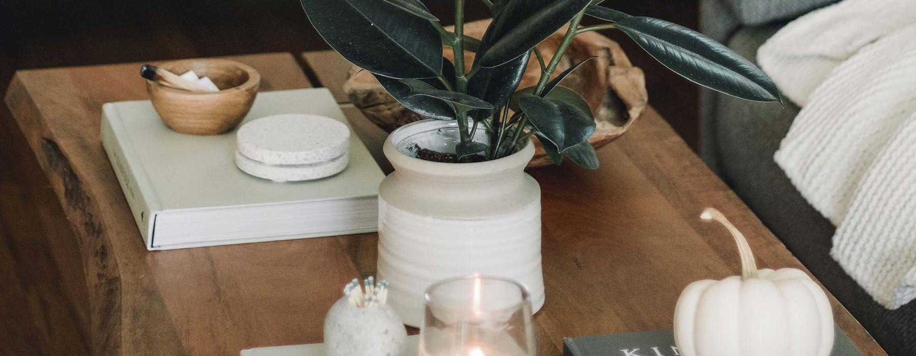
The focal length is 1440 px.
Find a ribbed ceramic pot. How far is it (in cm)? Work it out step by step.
Location: (455, 218)
Endpoints: (380, 186), (540, 257)
Span in pixels = sqrt((540 - 380)^2 + (257 - 186)^2) = 175 px
True span ≈ 13.6 cm
Distance from the camera = focal length * true span / span in pixels = 1440 * 13.6 / 175 = 111.9 cm
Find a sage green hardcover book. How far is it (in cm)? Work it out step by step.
Location: (224, 192)
Endpoints: (112, 165), (375, 195)
Span in pixels = sqrt((375 - 112)^2 + (195 - 165)^2) = 265 px
True span ≈ 24.0 cm
Distance from the camera = focal length * true span / span in pixels = 1440 * 24.0 / 265 = 130.4 cm
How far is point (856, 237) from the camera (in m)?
1.464
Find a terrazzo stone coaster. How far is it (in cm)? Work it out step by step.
Location: (291, 169)
Endpoints: (235, 165), (345, 168)
Span in pixels = sqrt((345 - 235)^2 + (168 - 165)^2) = 110 px
True span ≈ 10.1 cm
Distance from the camera = focal length * true span / span in pixels = 1440 * 10.1 / 110 = 132.2 cm
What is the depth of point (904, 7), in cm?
173.1
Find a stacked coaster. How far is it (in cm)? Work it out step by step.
Location: (292, 147)
Endpoints: (236, 149), (349, 146)
Span in pixels = sqrt((349 - 236)^2 + (149 - 146)^2) = 113 px
True span ≈ 10.4 cm
Distance from the camera = focal length * true span / span in pixels = 1440 * 10.4 / 113 = 132.5 cm
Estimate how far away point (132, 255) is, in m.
1.256
